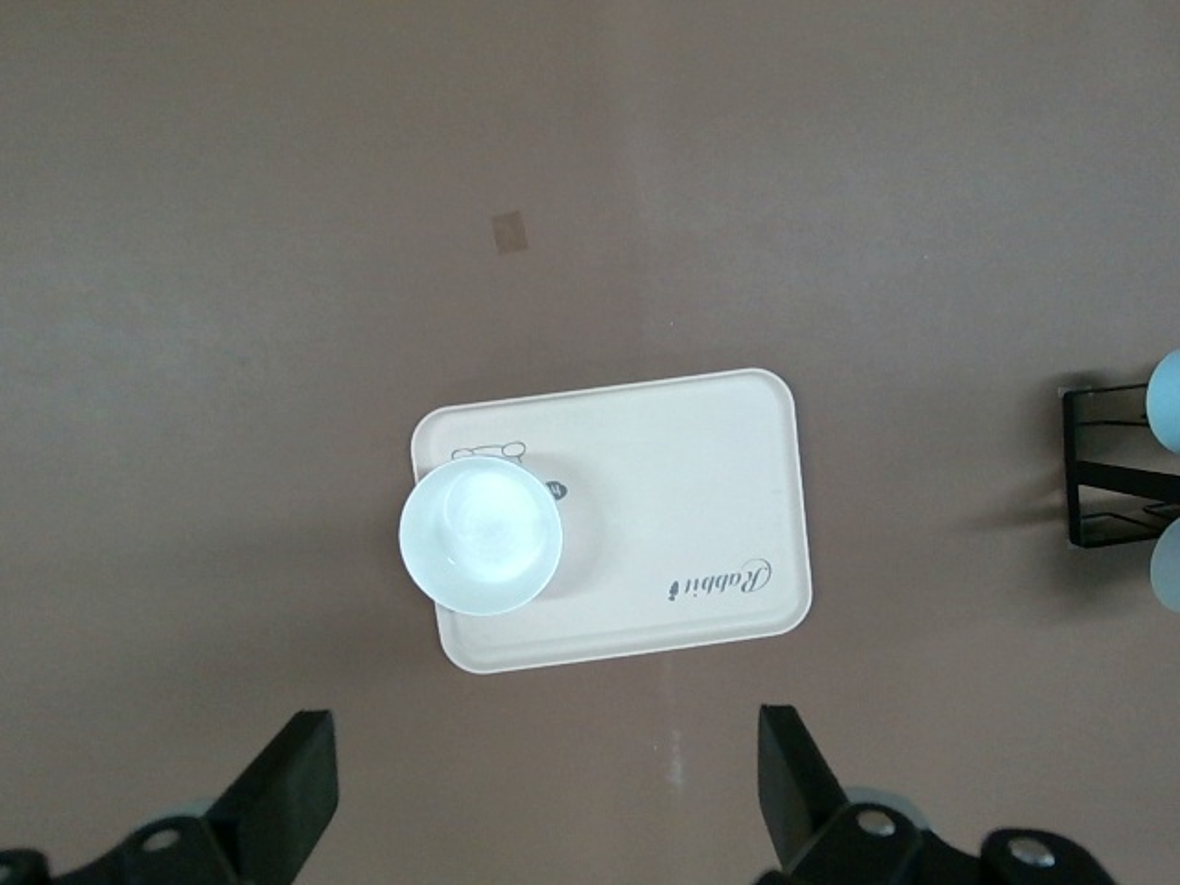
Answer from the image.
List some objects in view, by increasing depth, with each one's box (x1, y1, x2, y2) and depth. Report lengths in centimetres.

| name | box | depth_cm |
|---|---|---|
| white bowl | [400, 457, 562, 616] | 56.2 |
| white rectangular tray | [411, 369, 811, 673] | 57.9 |
| black metal rack | [1062, 384, 1180, 548] | 58.6 |

